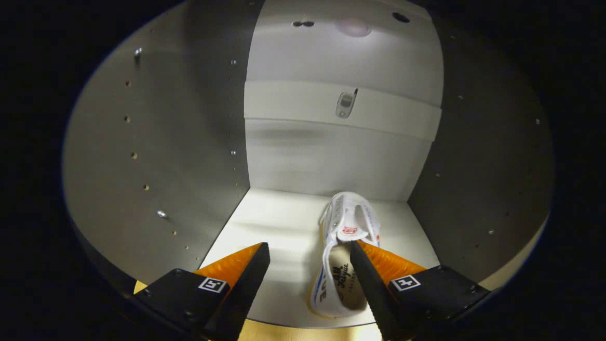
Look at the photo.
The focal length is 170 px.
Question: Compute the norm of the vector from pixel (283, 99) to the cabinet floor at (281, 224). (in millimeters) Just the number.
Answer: 222

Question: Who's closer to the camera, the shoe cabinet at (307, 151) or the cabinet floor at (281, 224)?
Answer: cabinet floor

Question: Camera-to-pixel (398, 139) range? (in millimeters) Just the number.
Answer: 260

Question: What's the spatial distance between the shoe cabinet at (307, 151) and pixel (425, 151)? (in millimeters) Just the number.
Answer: 225

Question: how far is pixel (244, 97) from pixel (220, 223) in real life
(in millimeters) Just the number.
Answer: 231

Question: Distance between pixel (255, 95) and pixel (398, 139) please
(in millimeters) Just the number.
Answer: 259

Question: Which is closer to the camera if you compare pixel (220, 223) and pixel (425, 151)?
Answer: pixel (220, 223)

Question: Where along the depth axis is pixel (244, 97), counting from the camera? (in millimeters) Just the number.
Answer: 251

